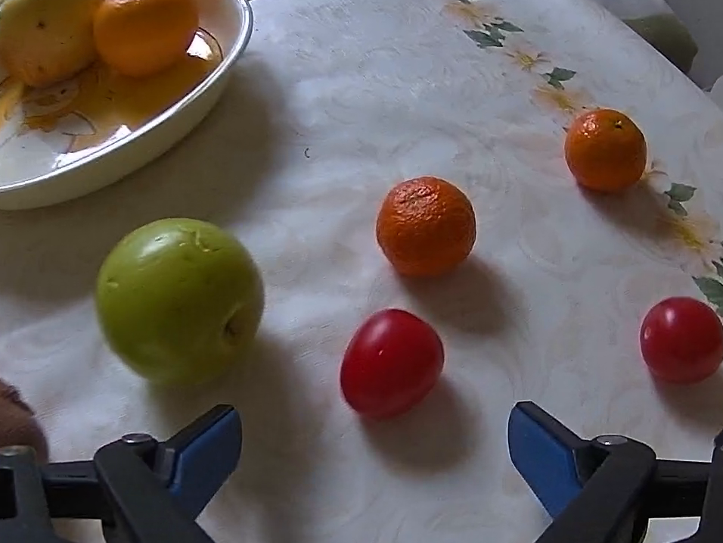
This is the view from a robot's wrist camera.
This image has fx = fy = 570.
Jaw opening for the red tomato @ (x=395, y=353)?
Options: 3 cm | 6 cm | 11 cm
3 cm
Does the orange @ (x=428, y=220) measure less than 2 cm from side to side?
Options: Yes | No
No
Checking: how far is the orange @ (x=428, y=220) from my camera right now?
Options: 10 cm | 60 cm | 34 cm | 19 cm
19 cm
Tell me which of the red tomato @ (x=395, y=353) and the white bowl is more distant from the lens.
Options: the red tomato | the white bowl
the white bowl
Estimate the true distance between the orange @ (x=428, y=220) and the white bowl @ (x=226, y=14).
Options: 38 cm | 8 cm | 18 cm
18 cm
